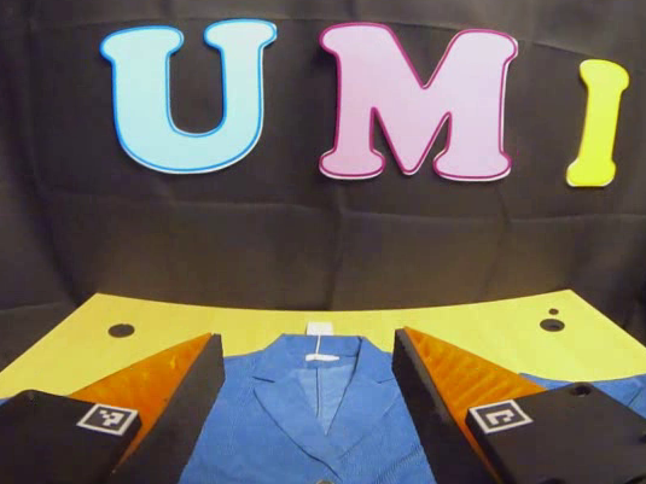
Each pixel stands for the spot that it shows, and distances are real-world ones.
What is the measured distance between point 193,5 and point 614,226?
39.73 inches

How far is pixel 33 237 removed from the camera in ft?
2.474

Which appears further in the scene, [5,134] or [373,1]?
[5,134]

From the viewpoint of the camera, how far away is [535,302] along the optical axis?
0.744 m

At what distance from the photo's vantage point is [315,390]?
1.657 feet

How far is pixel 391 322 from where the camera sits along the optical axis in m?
0.731

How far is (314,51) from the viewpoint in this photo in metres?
0.574

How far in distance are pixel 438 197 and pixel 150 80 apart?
1.898 ft

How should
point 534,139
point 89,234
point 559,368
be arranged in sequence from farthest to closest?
point 89,234
point 534,139
point 559,368

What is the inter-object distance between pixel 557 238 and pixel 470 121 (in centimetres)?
34.4

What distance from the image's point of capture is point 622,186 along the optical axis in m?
0.652

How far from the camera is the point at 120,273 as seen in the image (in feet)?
2.539

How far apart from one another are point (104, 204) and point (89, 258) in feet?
0.550

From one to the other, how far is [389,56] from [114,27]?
1.709ft

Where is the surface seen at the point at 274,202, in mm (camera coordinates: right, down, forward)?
(-87, -81, 689)

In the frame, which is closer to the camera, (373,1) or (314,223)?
(373,1)

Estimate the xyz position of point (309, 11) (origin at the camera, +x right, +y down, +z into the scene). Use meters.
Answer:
(-0.019, -0.438, 0.543)

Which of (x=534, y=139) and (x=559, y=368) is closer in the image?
(x=559, y=368)

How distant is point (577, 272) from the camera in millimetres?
739

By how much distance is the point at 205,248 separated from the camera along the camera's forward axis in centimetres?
73.5

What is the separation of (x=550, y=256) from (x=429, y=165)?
0.360 metres

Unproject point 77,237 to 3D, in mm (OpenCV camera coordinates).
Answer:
(-540, 12, 737)

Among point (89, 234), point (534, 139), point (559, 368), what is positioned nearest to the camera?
point (559, 368)
